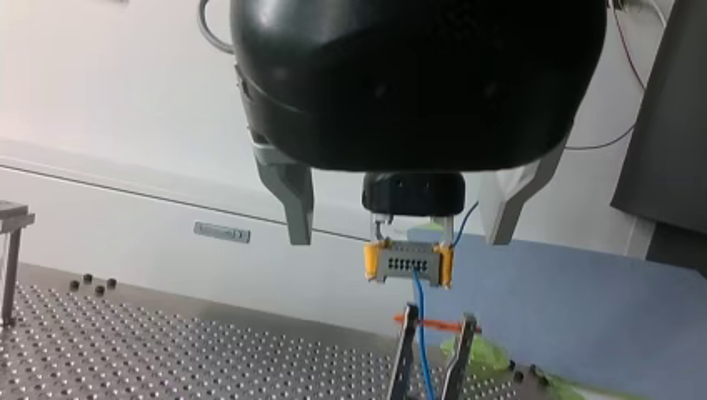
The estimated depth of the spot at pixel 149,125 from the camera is 4.3 ft.
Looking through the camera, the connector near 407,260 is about 1.2 ft away.
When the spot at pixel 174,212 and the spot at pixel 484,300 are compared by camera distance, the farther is the spot at pixel 174,212.
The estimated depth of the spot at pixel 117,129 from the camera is 4.3 ft.
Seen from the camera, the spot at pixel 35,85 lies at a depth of 4.2 ft.
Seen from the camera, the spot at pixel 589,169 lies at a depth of 4.2 ft.
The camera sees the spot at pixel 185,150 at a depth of 4.3 ft.
